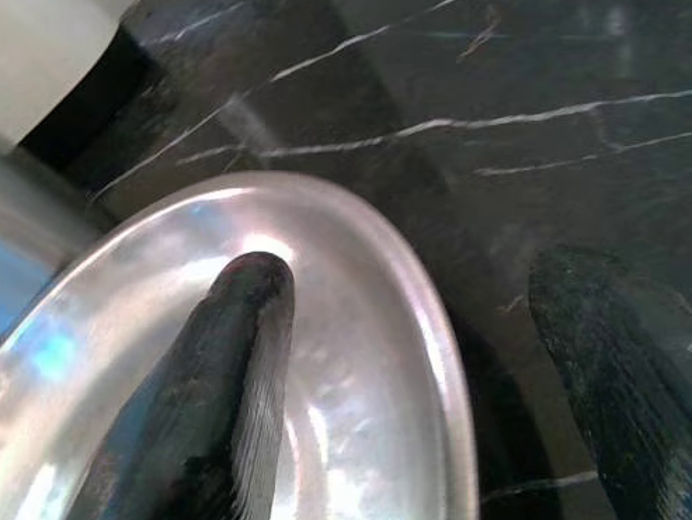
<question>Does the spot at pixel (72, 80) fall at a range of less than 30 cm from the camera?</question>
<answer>No.</answer>
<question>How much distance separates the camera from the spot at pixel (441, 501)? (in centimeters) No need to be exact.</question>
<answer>Approximately 11 cm.</answer>
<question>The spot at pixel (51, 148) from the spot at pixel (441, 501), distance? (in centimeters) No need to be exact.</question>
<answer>That's roughly 36 cm.</answer>
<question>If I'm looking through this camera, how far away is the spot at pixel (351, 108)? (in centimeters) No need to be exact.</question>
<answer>The camera is 23 cm from the spot at pixel (351, 108).</answer>
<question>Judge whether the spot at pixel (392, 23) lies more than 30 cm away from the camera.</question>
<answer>No.</answer>
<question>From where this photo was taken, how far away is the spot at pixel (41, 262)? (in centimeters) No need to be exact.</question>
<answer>Its depth is about 23 cm.</answer>
